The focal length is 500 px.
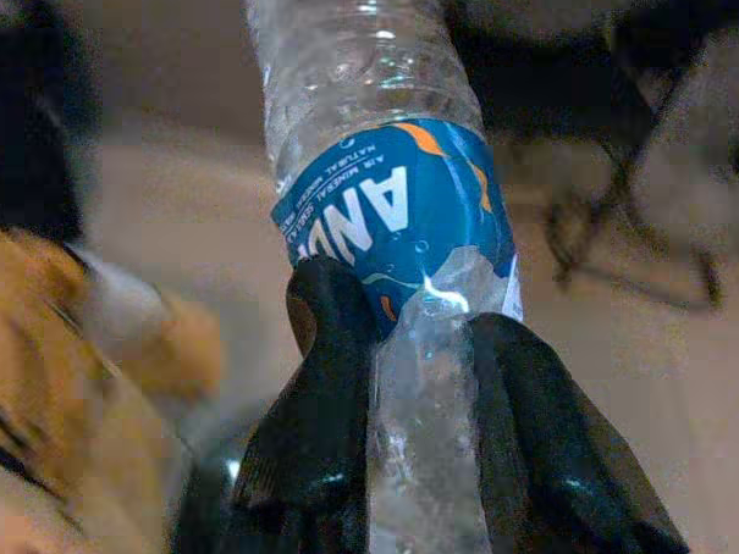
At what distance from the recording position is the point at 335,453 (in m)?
0.061

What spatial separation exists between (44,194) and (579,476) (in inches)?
36.73

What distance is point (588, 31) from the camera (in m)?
0.771

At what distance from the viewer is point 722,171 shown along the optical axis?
0.839 metres

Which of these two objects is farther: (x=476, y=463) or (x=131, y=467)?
(x=131, y=467)

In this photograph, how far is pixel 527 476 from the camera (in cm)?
6.2

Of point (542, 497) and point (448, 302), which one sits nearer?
point (542, 497)

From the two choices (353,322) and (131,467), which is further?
(131,467)

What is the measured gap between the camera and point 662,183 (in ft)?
2.916

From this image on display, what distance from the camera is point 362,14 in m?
0.144

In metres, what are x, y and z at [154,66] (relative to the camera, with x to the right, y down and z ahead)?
(-0.350, -0.343, 0.817)

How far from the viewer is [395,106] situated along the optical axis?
13.1cm

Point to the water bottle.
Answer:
[376,171]

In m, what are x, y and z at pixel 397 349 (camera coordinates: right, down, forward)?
(0.006, 0.014, 0.098)

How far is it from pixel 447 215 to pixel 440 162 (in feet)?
0.041

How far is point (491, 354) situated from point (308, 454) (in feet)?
0.122

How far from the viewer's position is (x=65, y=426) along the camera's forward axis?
24.1 centimetres

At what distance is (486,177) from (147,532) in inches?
11.87
